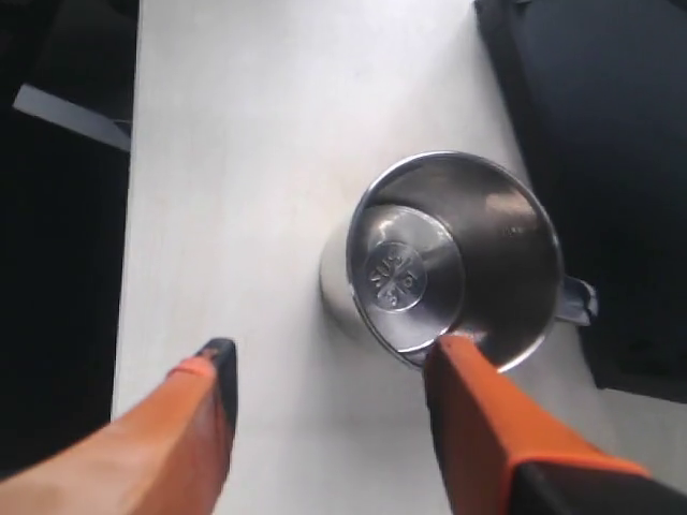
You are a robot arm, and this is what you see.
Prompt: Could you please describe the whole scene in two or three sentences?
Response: A shiny stainless steel mug with a stamped design on its inside base sits on a pale, light-coloured surface. Two orange and black gripper fingers reach in from the bottom of the view. Dark areas border the surface on the left and right.

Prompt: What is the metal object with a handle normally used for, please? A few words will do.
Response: Holding drinks

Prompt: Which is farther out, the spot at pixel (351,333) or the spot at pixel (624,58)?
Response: spot at pixel (624,58)

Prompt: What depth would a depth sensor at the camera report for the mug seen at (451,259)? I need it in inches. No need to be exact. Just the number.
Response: 10

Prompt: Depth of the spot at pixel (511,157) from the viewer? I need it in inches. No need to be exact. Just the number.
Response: 11

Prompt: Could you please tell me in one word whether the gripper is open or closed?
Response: Open

